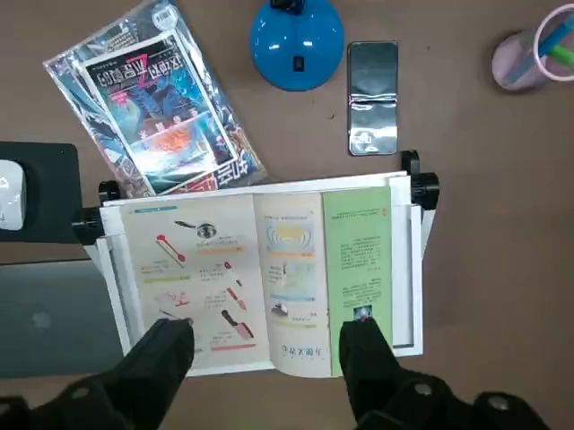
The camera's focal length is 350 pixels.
What's the camera's distance to the black phone at x=372, y=94? Give it in centimeters. Tell me briefly.
Answer:
Approximately 52.8 cm.
The book at x=269, y=269 or pixel x=221, y=39, farther from camera? Answer in a sentence.
Answer:
The more distant is pixel x=221, y=39.
What's the additional depth of pixel x=543, y=388 compared with pixel x=142, y=264? Give it in centimeters. Answer in a sentence.
Answer:
My estimate is 19.5 cm.
Please identify which of pixel x=404, y=210 and pixel x=9, y=168 is nearest the camera. Answer in a sentence.
Answer:
Pixel x=404, y=210 is closer.
The book at x=269, y=269 and the white folding stand at x=408, y=269: distance? Give it in centimeters. Tell me briefly.
Answer:
Estimated: 18.7 cm.
From the glossy magazine at x=152, y=94, how far is pixel x=9, y=168? Give it in centimeters. Tell me briefly.
Answer:
About 25.7 cm, straight-line.
distance camera the glossy magazine at x=152, y=94
Give it in centimeters. Tell me briefly.
Answer:
50.4 cm or so.
